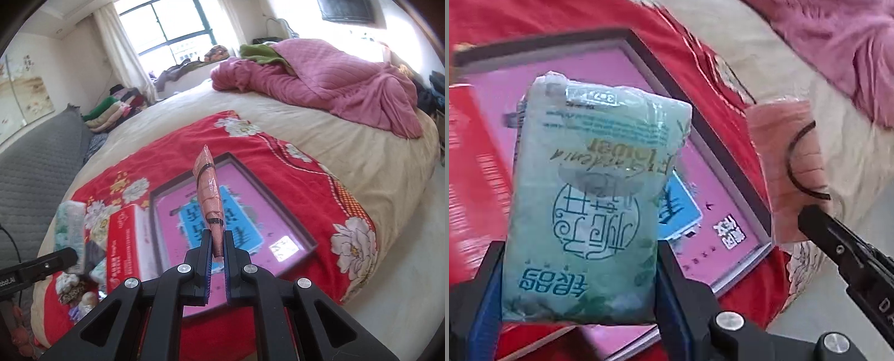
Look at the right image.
<question>So how far is the green tissue pack at column 595, row 198 from the pink-lined tray at column 628, row 46?</question>
<answer>37.2 cm</answer>
<question>Estimate the distance from the camera to the red tissue box at column 452, row 179.</question>
<answer>18.4 cm</answer>
<question>Estimate how far from the lens the pink-lined tray at column 628, row 46 is.</question>
<answer>43.2 cm</answer>
<question>distance from camera to the green tissue pack at column 595, row 198?</question>
<answer>10.1 cm</answer>
